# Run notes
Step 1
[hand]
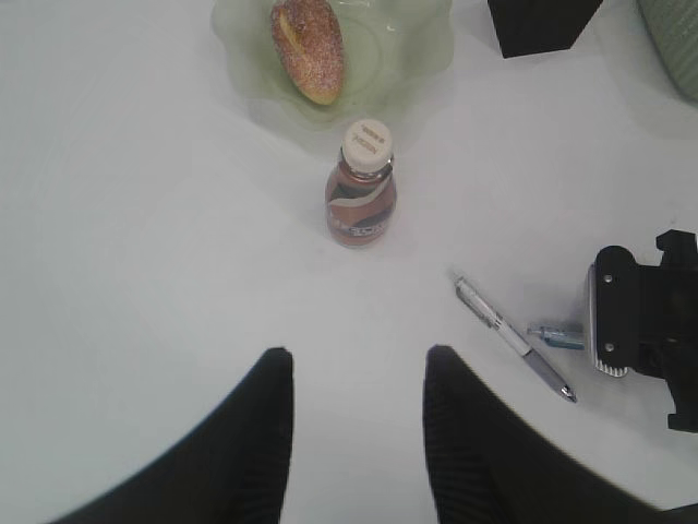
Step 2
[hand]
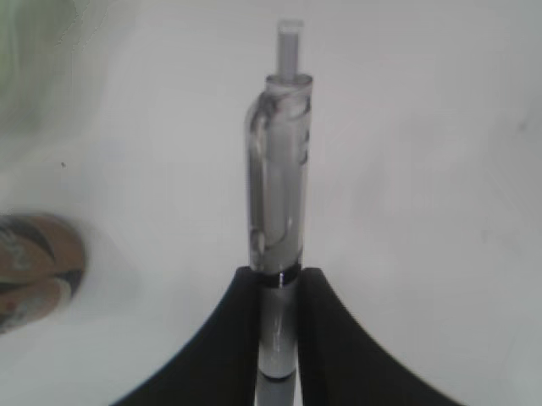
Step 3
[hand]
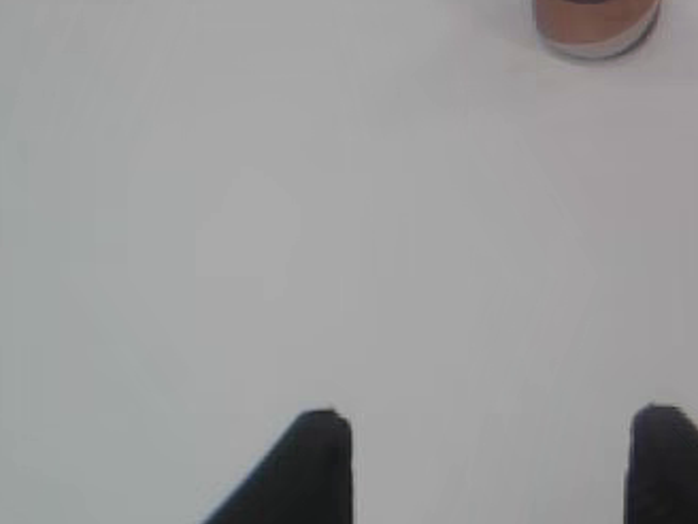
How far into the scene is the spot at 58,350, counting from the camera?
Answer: Roughly 411 millimetres.
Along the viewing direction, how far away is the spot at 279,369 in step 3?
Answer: 393 millimetres or so.
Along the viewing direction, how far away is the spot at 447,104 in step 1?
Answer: 530 millimetres, roughly.
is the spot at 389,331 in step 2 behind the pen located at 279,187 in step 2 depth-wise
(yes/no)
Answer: Yes.
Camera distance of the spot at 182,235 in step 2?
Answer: Maybe 251 millimetres.
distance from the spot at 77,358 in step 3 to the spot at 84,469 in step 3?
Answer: Around 45 millimetres, point to point.
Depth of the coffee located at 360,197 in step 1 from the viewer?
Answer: Close to 382 millimetres.
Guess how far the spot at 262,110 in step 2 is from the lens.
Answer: Roughly 97 millimetres.
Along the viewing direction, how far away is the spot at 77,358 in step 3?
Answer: 408 millimetres.
